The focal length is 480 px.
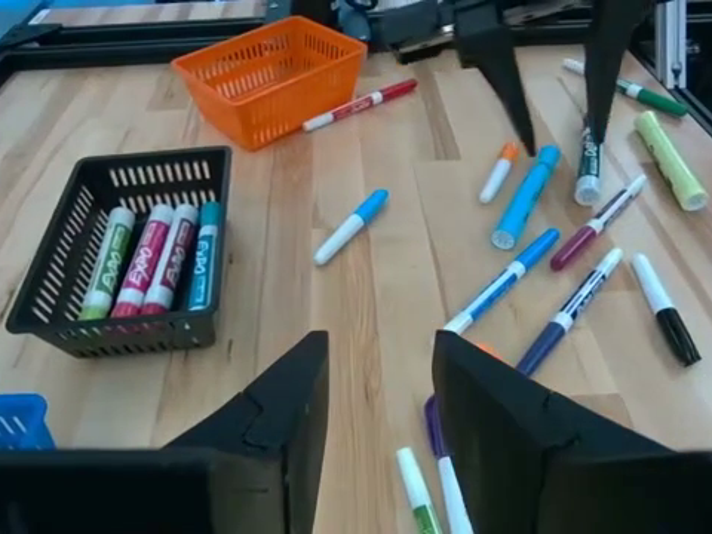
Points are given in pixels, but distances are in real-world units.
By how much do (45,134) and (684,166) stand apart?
0.57 m

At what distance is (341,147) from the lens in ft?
1.44

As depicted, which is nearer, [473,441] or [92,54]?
[473,441]

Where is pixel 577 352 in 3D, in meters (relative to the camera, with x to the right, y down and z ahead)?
(0.134, 0.052, 0.293)

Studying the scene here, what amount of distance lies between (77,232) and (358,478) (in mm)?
243

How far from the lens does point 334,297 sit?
0.32 metres

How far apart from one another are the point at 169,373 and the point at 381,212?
0.19m

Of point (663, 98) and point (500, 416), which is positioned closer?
point (500, 416)

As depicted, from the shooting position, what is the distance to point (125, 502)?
3.5cm

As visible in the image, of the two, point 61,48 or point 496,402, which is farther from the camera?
point 61,48

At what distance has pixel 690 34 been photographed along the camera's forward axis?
0.56 meters

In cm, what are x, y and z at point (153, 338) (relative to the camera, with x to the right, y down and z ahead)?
(-11.8, 4.2, 27.5)

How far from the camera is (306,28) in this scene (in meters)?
0.50

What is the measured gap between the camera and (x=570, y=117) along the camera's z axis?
464 millimetres

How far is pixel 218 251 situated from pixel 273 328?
6.0 cm

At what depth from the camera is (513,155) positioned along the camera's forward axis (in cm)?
41.9

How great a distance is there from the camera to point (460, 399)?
0.290 ft

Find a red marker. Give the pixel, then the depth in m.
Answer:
(359, 103), 0.471 m
